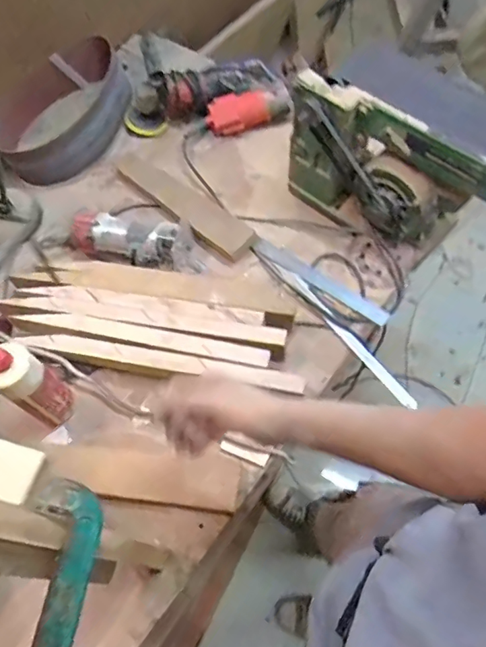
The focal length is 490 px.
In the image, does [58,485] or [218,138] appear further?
[218,138]

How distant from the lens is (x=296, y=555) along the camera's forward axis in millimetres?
1356

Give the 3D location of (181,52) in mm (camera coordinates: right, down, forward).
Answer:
(-132, -584, 1054)

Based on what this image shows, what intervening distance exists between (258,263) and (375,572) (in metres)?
0.560

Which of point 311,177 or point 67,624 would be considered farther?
point 311,177

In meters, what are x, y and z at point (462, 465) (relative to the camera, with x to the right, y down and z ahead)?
(0.192, 0.124, 0.432)

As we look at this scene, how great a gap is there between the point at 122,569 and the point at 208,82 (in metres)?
0.891

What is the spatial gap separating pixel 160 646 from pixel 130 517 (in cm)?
67.9

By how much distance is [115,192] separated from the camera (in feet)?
3.268

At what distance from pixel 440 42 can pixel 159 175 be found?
2.748 feet

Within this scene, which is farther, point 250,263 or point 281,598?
point 281,598

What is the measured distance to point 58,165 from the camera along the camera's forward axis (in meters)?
1.034

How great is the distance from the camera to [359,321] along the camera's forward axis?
0.833 meters

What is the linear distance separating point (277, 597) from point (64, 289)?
0.972 meters

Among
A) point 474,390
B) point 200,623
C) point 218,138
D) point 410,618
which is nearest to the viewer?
point 410,618

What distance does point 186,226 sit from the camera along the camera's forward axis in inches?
35.83

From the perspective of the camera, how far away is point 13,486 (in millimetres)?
265

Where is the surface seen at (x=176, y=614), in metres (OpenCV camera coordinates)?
(-0.158, 0.694, 1.202)

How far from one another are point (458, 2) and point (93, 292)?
147.7cm

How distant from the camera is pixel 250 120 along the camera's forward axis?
3.282 feet

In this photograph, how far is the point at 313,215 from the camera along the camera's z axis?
938 mm

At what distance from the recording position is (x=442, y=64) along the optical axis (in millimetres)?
1328

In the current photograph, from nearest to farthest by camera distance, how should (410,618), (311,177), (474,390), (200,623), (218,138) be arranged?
(410,618), (311,177), (218,138), (200,623), (474,390)
